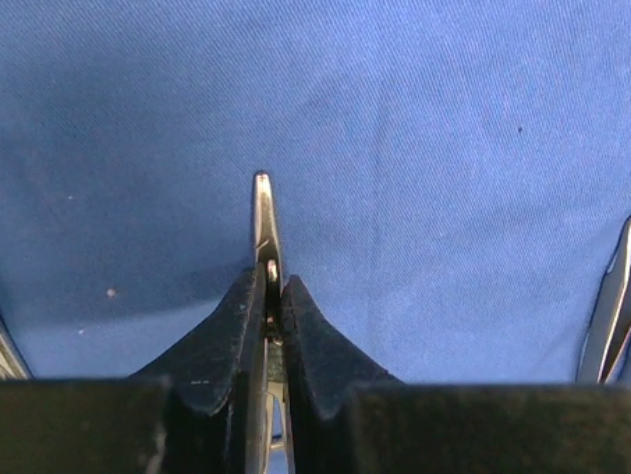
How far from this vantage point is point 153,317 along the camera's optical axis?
15.1 cm

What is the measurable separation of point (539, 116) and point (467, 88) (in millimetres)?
23

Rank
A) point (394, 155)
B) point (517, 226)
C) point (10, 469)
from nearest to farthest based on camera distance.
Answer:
point (10, 469) → point (394, 155) → point (517, 226)

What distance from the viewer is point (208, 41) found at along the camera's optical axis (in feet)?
0.36

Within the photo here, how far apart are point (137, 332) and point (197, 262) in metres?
0.03

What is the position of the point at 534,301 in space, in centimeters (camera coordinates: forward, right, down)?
(18.3, 7.1, 2.1)

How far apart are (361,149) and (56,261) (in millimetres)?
81

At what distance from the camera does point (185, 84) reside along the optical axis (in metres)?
0.11

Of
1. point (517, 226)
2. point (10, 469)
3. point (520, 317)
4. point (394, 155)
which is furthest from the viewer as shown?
point (520, 317)

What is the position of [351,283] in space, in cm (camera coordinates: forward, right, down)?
(16.0, 1.0, 1.3)

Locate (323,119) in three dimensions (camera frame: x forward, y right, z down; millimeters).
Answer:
(127, 2, -27)

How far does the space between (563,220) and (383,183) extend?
0.06 m

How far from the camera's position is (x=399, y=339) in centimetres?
17.9

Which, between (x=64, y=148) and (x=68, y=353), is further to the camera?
(x=68, y=353)

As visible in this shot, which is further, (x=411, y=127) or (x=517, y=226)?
(x=517, y=226)

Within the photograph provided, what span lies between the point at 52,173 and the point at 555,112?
0.403ft

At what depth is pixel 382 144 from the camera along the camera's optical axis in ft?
0.44

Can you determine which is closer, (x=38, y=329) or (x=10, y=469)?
(x=10, y=469)

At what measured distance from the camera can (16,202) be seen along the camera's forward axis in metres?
0.12

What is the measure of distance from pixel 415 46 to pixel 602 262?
103 mm

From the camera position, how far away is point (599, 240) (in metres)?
0.17

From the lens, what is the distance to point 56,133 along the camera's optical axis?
113 millimetres

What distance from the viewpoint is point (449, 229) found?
155 millimetres
